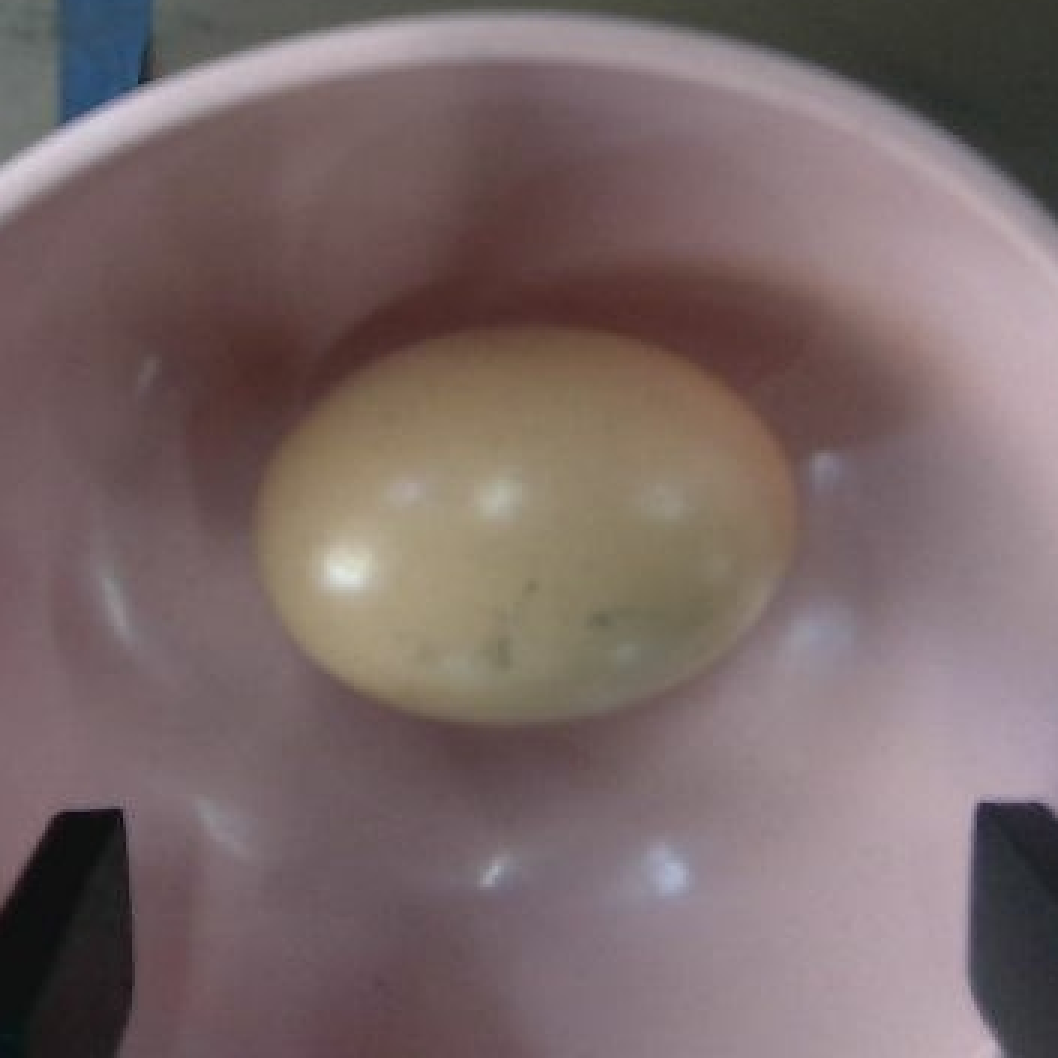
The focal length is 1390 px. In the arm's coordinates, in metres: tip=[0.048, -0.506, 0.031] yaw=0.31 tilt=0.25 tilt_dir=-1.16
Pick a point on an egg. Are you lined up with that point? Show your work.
Egg: at (529, 520)
Where the gripper would land: (526, 743)
Gap right in the image ≈ -0.002 m
Gap up in the image ≈ 0.045 m
Image right, in the arm's axes = (cos(yaw), sin(yaw)) = (cos(0.31), sin(0.31)) = (0.952, 0.305)
Image up, in the arm's axes = (-sin(yaw), cos(yaw)) = (-0.305, 0.952)
Move = gap right × image right + gap up × image up = -0.002 × (0.952, 0.305) + 0.045 × (-0.305, 0.952) = (-0.016, 0.042) m
Goal = tip + move = (0.048, -0.506) + (-0.016, 0.042) = (0.032, -0.464) m
Distance to move = √((-0.016)² + 0.042²) = 0.045 m
Lined up (within 0.02 m)? 0.045 ≥ 0.02, so no
